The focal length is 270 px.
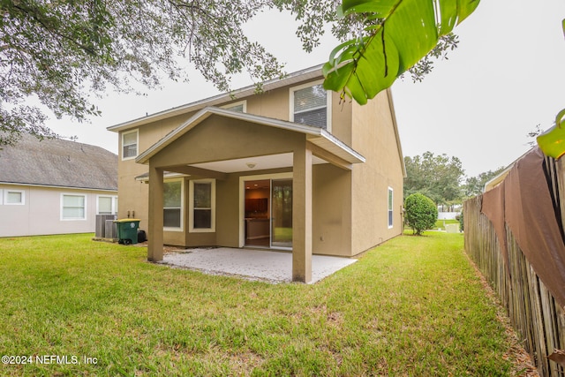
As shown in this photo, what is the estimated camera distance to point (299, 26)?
5.23 metres

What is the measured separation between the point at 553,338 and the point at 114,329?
454 cm

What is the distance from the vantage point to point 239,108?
33.7 ft

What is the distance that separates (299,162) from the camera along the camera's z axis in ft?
17.7

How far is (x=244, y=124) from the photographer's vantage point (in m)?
6.05

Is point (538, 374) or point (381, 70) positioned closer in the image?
point (381, 70)

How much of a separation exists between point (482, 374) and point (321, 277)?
3.45 m

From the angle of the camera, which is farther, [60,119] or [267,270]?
[60,119]

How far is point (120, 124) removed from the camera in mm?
12828

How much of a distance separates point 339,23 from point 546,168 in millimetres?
4087

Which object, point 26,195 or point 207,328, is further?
point 26,195

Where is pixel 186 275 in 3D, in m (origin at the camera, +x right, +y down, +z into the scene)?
(-2.13, 1.94, 6.01)

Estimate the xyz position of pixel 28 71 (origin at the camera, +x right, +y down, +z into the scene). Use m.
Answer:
(-6.25, -2.87, 6.65)

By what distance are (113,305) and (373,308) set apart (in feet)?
13.2

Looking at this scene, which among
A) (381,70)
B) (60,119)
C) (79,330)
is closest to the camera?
(381,70)

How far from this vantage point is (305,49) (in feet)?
17.7

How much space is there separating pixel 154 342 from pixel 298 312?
1.91 meters

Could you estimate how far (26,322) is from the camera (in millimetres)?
3641

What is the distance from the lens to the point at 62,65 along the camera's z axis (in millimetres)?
6070

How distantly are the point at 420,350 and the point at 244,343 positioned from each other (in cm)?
193

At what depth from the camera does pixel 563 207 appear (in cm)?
177

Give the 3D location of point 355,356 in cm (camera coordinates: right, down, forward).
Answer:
(76, 174, 280)

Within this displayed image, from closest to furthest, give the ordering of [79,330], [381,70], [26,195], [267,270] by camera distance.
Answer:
[381,70]
[79,330]
[267,270]
[26,195]
